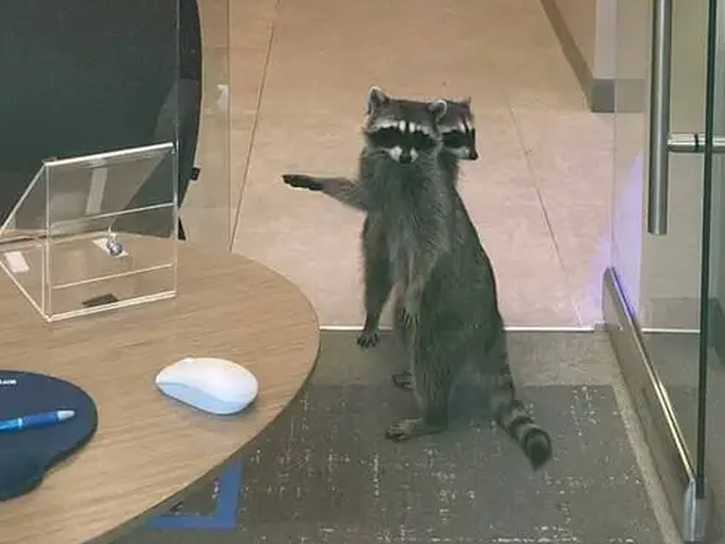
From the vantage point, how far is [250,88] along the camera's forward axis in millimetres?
4806

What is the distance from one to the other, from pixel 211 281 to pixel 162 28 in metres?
1.33

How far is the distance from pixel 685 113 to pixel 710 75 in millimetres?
180

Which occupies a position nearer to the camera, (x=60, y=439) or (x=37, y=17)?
(x=60, y=439)

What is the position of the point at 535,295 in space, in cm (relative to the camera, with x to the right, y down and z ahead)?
(41, 5, 335)

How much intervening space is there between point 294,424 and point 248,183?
53.9 inches

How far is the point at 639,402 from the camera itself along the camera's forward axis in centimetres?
279

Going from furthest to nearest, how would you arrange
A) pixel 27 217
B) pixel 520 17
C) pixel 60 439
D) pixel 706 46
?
pixel 520 17 → pixel 706 46 → pixel 27 217 → pixel 60 439

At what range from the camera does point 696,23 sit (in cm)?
230

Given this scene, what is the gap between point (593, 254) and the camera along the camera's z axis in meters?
3.54

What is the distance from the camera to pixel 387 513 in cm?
244

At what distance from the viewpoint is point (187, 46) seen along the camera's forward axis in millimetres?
2805

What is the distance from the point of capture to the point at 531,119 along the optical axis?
4.49 metres

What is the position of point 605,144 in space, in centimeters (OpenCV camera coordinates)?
(73, -38, 427)

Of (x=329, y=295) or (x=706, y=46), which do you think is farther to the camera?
(x=329, y=295)

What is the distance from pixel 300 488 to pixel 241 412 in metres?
1.28

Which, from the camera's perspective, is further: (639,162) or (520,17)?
(520,17)

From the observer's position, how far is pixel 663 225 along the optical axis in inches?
100

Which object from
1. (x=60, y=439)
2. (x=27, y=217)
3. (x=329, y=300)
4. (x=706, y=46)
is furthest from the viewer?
(x=329, y=300)

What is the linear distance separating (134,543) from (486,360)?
2.57 feet

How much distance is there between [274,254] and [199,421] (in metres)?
2.28

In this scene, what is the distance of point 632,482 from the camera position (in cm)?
254

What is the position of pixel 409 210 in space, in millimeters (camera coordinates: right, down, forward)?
(88, -116, 2673)
